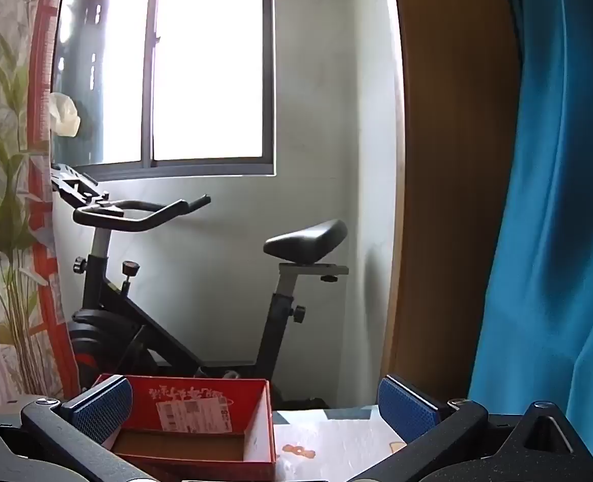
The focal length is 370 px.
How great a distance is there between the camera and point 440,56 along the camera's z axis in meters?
0.70

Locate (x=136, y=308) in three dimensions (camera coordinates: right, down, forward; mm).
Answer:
(-488, 199, 1079)

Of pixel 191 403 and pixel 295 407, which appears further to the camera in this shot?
pixel 295 407

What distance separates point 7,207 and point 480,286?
1.09m

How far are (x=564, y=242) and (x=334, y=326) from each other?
110.2cm

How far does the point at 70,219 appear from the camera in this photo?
1275 mm

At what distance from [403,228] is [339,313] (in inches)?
28.23

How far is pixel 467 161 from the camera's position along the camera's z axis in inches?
29.10

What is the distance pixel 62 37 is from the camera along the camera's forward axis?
1343 mm

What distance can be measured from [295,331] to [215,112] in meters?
0.92

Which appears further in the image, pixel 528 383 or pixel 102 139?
pixel 102 139

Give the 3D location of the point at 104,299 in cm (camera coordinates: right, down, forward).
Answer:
(-59.5, 17.0, 106.5)

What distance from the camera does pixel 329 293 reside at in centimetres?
139.7

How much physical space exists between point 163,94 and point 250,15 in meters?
0.50

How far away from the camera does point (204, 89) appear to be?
1428mm

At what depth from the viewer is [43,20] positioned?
29.08 inches

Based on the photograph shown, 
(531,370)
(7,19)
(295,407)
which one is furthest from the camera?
(295,407)

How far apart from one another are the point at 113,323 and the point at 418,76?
1.07 meters

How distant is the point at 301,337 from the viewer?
4.642 ft

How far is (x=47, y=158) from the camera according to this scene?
85.1cm

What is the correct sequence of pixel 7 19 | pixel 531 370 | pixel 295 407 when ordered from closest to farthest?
pixel 531 370 → pixel 7 19 → pixel 295 407

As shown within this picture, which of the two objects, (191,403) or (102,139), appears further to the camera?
(102,139)

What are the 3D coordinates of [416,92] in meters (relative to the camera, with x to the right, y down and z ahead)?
(0.250, -0.310, 0.718)
